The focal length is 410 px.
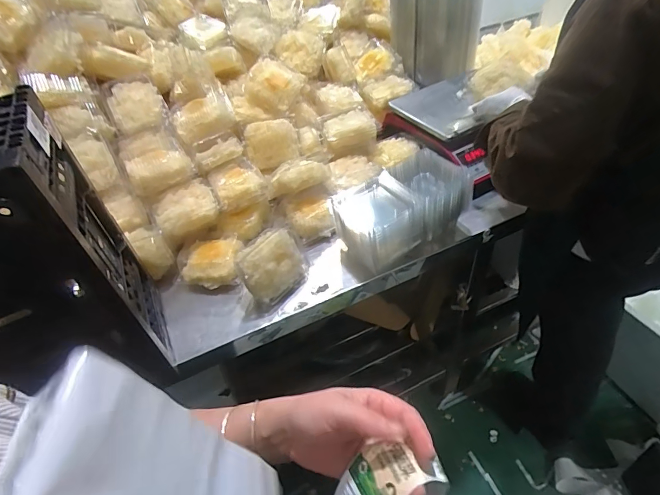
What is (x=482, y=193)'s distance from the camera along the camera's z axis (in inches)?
34.17

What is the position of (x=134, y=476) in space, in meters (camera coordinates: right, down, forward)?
(-0.092, 0.109, 0.192)

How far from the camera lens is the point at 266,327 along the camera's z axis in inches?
27.39

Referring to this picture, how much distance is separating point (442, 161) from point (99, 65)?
28.75 inches

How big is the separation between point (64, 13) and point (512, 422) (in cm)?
155.1

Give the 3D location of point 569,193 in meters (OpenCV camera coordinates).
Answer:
(0.352, -0.079, 0.595)

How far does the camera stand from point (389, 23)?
131.3 cm

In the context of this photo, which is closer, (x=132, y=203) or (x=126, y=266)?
(x=126, y=266)

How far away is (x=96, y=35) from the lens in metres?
0.89

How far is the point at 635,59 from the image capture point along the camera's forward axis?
1.478ft

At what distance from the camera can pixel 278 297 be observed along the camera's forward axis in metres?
0.71

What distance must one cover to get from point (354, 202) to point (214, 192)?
27.8 centimetres

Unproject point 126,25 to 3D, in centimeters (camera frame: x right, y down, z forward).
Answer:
(-47.7, -52.1, 95.3)

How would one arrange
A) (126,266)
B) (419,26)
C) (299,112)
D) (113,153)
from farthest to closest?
1. (419,26)
2. (299,112)
3. (113,153)
4. (126,266)

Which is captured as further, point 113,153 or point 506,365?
point 506,365

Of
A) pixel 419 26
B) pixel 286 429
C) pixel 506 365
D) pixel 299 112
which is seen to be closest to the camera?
pixel 286 429

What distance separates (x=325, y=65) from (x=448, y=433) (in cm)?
117.6

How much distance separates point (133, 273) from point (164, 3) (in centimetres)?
80.5

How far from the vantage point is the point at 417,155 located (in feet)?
2.66

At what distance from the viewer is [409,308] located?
1.28 meters

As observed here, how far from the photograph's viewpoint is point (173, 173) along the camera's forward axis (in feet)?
2.53

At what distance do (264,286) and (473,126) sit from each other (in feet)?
1.80

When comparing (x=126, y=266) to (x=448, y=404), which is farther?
(x=448, y=404)
